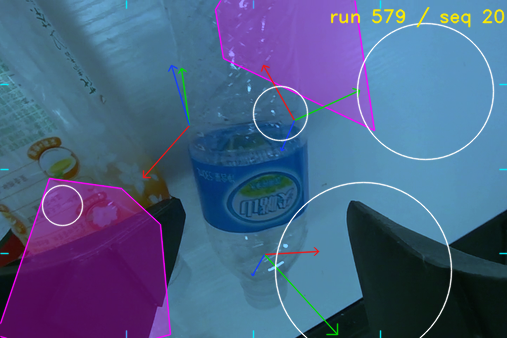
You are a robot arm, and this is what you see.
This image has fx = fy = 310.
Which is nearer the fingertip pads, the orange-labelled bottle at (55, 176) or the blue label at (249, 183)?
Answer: the blue label
